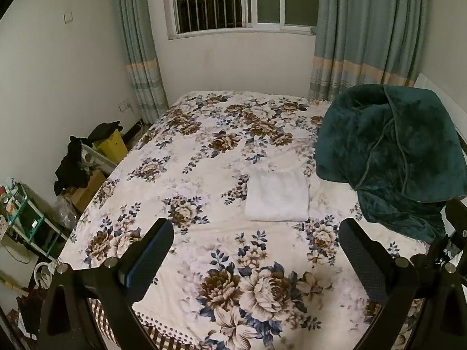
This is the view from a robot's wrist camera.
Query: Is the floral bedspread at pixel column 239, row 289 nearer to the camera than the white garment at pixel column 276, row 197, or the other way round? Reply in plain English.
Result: Of the two, the white garment at pixel column 276, row 197 and the floral bedspread at pixel column 239, row 289, the one nearest the camera is the floral bedspread.
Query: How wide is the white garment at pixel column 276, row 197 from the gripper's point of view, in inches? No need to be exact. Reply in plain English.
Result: Measured across, the white garment at pixel column 276, row 197 comes to 9 inches.
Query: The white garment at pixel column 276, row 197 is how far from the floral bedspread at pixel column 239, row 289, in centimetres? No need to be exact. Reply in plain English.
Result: The white garment at pixel column 276, row 197 lies at a distance from the floral bedspread at pixel column 239, row 289 of about 35 centimetres.
